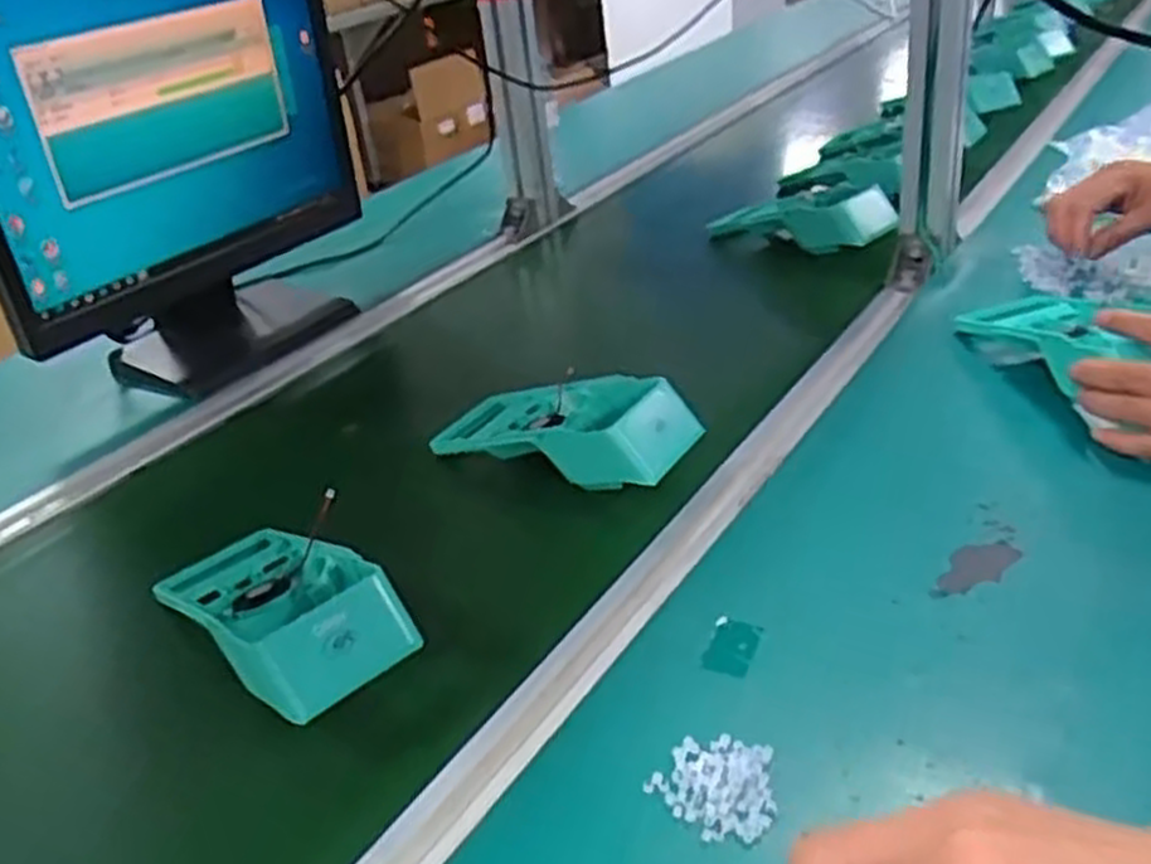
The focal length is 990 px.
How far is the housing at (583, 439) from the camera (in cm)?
69.8
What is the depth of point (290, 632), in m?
0.530
